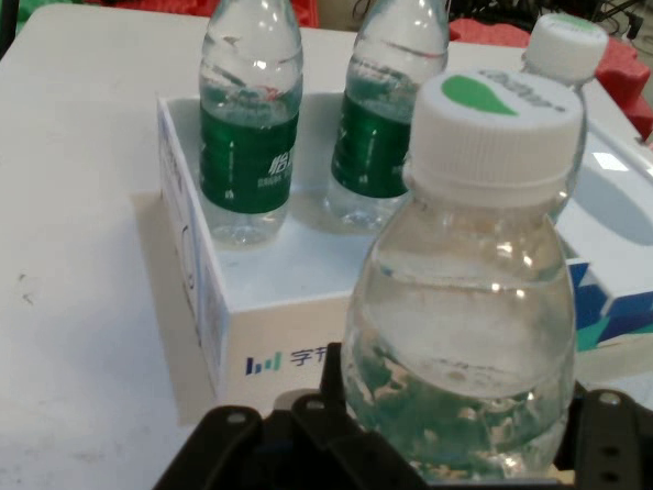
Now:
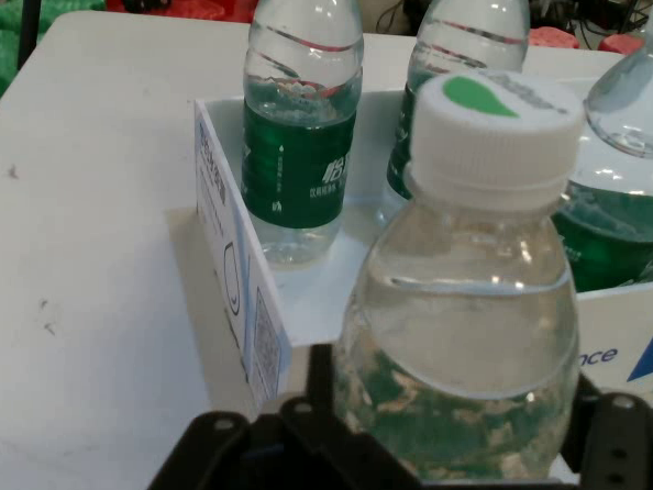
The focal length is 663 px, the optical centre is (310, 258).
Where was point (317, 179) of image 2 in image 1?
[264, 171]
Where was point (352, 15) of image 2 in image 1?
[291, 30]
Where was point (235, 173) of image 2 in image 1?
[192, 165]
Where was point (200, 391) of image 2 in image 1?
[160, 358]
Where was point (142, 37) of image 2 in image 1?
[115, 31]
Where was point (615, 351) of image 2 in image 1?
hidden
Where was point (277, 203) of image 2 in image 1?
[229, 192]
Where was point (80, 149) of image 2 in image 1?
[56, 138]
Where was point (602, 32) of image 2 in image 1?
[575, 20]
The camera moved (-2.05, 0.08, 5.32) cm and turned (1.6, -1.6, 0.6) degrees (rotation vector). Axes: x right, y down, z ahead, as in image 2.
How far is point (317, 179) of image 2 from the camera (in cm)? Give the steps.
In image 1: (264, 171)
Lens distortion: small
With the camera's turn undone = (264, 171) rotated by (-1.6, 1.6, -0.6) degrees = (282, 190)
Parallax in x = 282 − 317 = -35 px
Pixels from centre = 282 − 310 = -28 px
Depth = (focal length × move right − pixels from centre × move ahead) ÷ parallax = (663 × (-2.05) − (-28) × 5.32) ÷ (-35) = (-1359.15 − (-148.96)) ÷ (-35) = -1210.19 ÷ (-35) = 34.6 cm
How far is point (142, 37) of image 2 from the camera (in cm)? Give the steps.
In image 1: (115, 31)
Lens distortion: small
With the camera's turn undone = (115, 31) rotated by (-1.6, 1.6, -0.6) degrees = (134, 55)
Parallax in y = 55 − 37 = 18 px
Pixels from centre = 55 − 258 = -203 px
Depth = (focal length × move down − pixels from centre × move ahead) ÷ parallax = (663 × 0.08 − (-203) × 5.32) ÷ 18 = (53.04 − (-1079.96)) ÷ 18 = 1133 ÷ 18 = 62.9 cm
